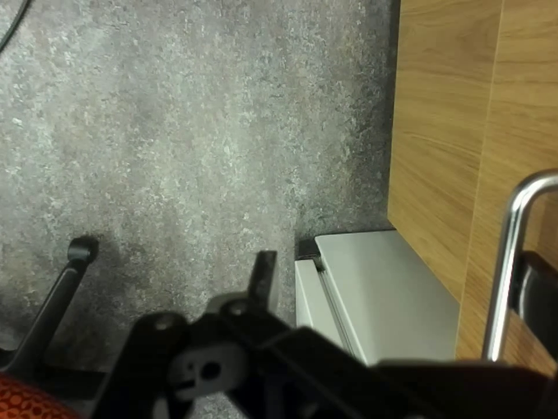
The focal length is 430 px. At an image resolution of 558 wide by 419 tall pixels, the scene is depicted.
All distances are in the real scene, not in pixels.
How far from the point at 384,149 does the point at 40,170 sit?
2.406 feet

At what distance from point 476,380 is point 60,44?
3.110 feet

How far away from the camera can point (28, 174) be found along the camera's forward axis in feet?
3.020

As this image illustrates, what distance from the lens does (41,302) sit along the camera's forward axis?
1.013 metres

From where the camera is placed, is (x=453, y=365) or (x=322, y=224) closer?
(x=453, y=365)

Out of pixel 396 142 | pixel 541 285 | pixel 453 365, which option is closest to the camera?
pixel 453 365

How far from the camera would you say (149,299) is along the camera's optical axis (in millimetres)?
1027

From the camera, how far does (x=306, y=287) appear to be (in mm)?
763

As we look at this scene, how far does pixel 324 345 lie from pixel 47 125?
3.113ft

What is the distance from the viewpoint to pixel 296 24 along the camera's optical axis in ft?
2.792

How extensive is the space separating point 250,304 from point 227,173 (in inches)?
33.07

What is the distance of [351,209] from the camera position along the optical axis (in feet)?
3.252

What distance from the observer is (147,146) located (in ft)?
3.004

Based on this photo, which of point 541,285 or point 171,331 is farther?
point 541,285

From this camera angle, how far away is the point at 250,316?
11.2cm

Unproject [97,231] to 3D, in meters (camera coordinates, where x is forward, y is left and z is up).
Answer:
(0.968, 0.398, -0.048)

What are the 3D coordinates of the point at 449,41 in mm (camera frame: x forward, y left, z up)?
(556, -227, 225)
